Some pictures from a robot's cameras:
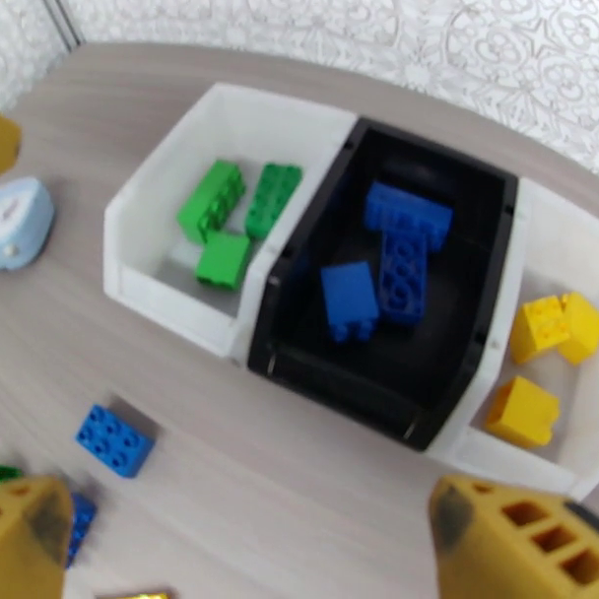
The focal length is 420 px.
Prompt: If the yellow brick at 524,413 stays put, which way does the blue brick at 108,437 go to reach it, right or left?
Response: right

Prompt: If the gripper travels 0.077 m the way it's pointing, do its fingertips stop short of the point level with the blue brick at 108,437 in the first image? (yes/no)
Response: yes

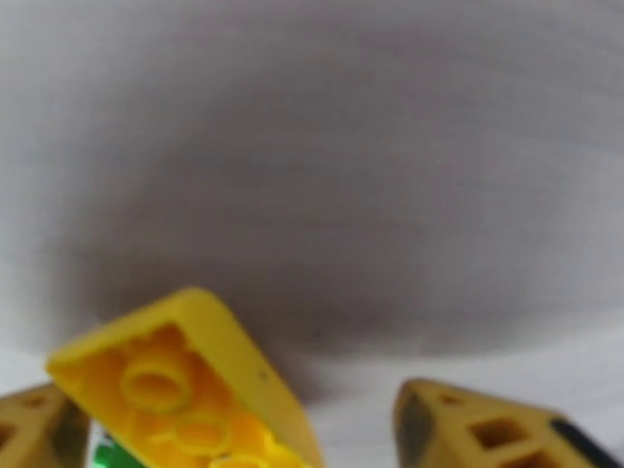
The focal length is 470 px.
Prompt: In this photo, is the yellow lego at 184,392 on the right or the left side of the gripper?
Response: left

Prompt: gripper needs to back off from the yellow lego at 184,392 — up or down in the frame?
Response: down

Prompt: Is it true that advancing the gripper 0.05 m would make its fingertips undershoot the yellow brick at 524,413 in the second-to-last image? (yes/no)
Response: yes

